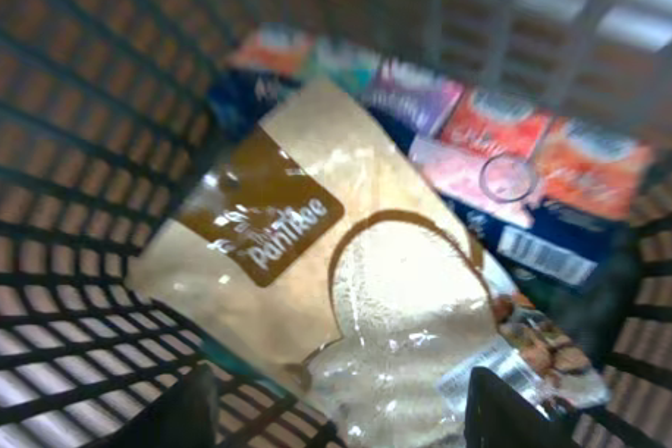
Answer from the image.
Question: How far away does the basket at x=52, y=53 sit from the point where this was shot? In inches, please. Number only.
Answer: 10.9

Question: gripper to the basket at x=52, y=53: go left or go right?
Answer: left

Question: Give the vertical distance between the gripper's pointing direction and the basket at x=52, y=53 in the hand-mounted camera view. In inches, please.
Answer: up: 1.7

